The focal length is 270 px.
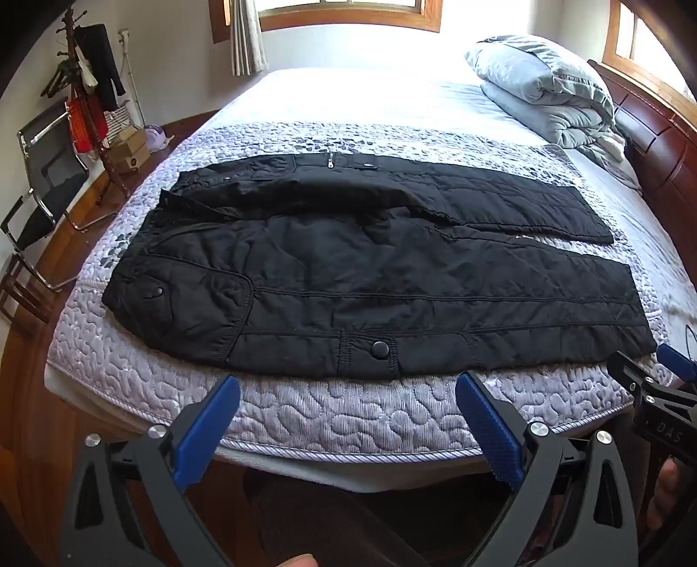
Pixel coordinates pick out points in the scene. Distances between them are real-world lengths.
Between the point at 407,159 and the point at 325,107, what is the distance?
0.455 meters

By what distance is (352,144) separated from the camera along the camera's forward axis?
1.794 feet

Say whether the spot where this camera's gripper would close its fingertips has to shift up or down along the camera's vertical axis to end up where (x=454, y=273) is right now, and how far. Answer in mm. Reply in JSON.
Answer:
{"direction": "up", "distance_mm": 63}

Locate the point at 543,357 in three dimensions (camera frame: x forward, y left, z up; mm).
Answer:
(260, -243, -76)

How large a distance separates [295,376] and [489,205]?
16.00 inches

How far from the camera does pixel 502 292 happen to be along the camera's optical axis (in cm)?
30.7

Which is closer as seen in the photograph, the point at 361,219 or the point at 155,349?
the point at 155,349

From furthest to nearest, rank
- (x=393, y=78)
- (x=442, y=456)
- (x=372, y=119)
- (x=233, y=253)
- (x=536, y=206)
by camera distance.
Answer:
(x=393, y=78) > (x=372, y=119) > (x=536, y=206) > (x=233, y=253) > (x=442, y=456)

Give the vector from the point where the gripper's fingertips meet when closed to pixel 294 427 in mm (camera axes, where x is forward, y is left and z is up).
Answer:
(105, 52, -93)

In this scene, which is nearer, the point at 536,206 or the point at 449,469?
the point at 449,469

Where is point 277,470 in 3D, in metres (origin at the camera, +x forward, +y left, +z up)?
(0.221, 0.071, -0.176)

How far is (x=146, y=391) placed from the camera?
0.238m

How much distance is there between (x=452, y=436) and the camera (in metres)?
0.233

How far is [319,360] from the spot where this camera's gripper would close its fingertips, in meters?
0.124

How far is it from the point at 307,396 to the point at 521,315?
0.276 m

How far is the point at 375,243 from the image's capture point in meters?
0.332

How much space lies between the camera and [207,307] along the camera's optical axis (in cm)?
26.7

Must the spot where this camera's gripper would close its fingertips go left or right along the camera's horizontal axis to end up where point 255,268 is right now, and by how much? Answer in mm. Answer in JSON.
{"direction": "left", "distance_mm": 108}

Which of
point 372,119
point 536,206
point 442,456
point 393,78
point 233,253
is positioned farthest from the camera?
point 393,78

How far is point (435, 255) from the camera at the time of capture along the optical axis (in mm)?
328

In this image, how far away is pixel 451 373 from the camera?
261 mm

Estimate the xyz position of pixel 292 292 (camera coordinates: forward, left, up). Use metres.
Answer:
(0.287, 0.060, 0.004)

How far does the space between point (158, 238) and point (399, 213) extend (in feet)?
1.180

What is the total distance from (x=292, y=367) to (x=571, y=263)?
45.8cm

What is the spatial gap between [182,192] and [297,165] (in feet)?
0.724

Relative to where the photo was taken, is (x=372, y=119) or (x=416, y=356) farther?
(x=372, y=119)

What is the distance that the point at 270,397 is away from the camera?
0.248 meters
